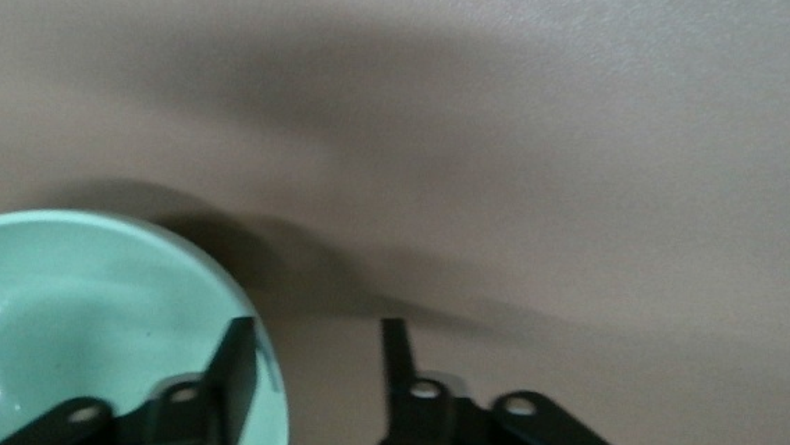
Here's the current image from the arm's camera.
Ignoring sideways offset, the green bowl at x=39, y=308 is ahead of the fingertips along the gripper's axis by 2.4 centimetres.
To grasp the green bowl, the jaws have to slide left.
